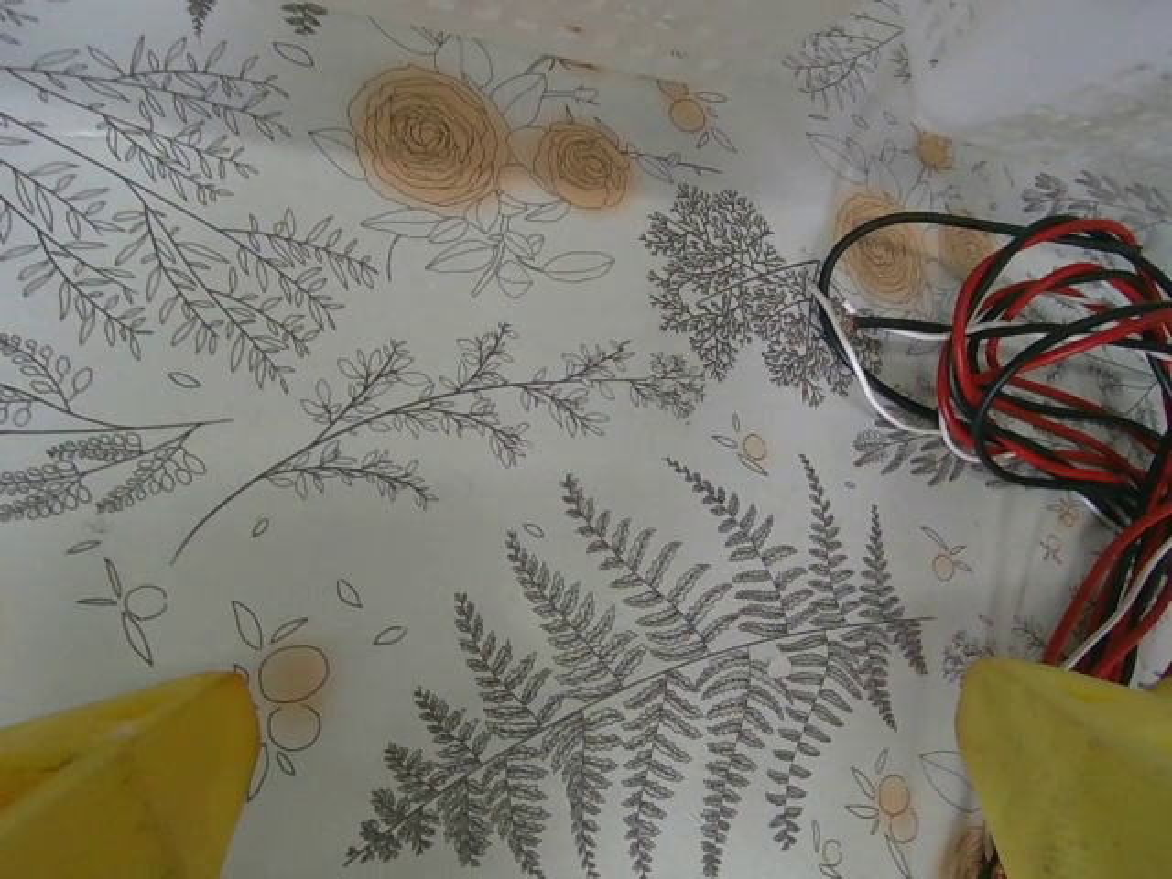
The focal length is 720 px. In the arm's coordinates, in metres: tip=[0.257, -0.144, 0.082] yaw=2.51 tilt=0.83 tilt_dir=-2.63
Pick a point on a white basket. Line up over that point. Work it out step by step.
White basket: pixel (1064, 77)
Spot straight below the gripper: (475, 682)
Error right in the image ~ 0.154 m
Error up in the image ~ 0.165 m
Image right, in the arm's axes = (cos(yaw), sin(yaw)) = (cos(2.51), sin(2.51)) = (-0.807, 0.590)
Image up, in the arm's axes = (-sin(yaw), cos(yaw)) = (-0.590, -0.807)
Move = error right * image right + error up * image up = 0.154 * (-0.807, 0.590) + 0.165 * (-0.590, -0.807) = (-0.222, -0.042) m
New position = tip + move = (0.257, -0.144) + (-0.222, -0.042) = (0.035, -0.186) m
Length of the move = sqrt((-0.222)**2 + (-0.042)**2) = 0.226 m
Already lined up (within 0.02 m)? 0.226 >= 0.02, so no
